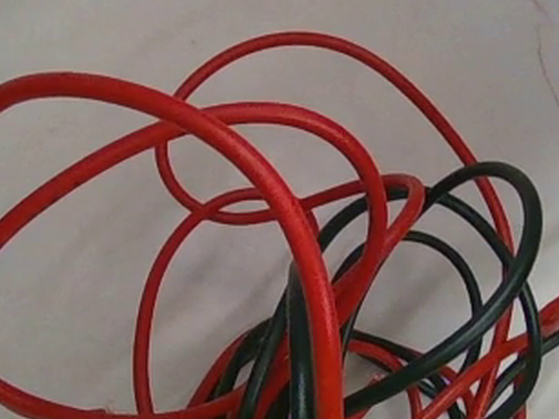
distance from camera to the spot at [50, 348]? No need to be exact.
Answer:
Seen from the camera, the spot at [50, 348] lies at a depth of 19 cm.
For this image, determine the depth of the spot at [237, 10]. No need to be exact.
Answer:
Relative to the camera, the spot at [237, 10] sits at a depth of 24 cm.
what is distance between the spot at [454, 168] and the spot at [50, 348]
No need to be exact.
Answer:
The direct distance between the spot at [454, 168] and the spot at [50, 348] works out to 14 cm.
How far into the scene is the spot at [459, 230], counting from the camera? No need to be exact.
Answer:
The estimated depth of the spot at [459, 230] from the camera is 23 cm.
